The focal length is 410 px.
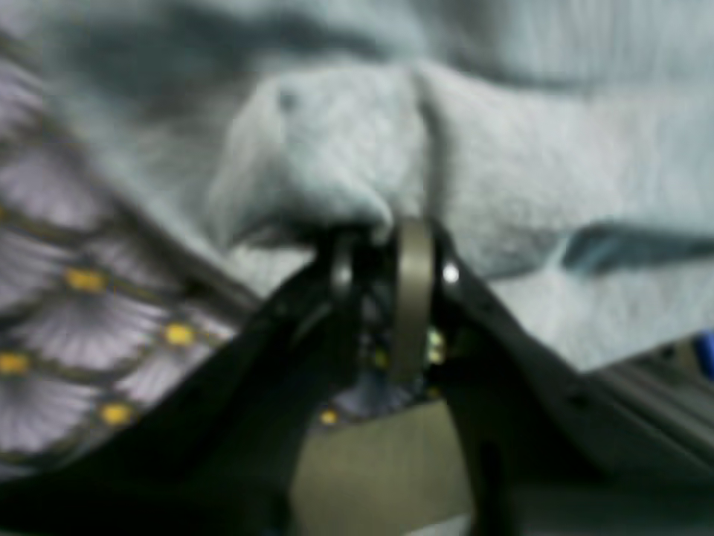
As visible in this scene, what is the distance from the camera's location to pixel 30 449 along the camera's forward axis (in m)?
0.118

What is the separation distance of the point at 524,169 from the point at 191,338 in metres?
0.109

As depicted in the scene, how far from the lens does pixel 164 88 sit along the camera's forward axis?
10.4 centimetres

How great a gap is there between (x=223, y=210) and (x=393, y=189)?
4.4cm

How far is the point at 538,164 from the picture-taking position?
117 millimetres

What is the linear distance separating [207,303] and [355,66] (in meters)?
0.075

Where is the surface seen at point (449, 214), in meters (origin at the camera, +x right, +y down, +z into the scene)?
(0.027, -0.015, 0.115)

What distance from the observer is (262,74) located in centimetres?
10.0

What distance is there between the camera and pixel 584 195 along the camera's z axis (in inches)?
4.84

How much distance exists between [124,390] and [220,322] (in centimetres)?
3.4

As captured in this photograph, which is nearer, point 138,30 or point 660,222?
point 138,30

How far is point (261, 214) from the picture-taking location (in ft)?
0.335

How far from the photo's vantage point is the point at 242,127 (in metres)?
0.100

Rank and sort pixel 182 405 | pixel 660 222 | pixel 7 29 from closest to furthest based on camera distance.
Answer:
pixel 182 405
pixel 7 29
pixel 660 222

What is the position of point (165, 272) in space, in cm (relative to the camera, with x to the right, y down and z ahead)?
(-5.2, 0.1, 11.4)

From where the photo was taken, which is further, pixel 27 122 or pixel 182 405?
pixel 27 122

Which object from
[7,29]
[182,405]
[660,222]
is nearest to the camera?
[182,405]

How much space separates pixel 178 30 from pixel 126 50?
0.013 meters

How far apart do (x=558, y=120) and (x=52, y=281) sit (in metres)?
0.148

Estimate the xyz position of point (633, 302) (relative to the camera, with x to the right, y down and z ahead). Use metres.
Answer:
(0.103, 0.013, 0.143)

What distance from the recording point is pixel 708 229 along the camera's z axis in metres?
0.137

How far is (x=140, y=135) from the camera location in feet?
0.346

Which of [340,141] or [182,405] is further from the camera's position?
[340,141]
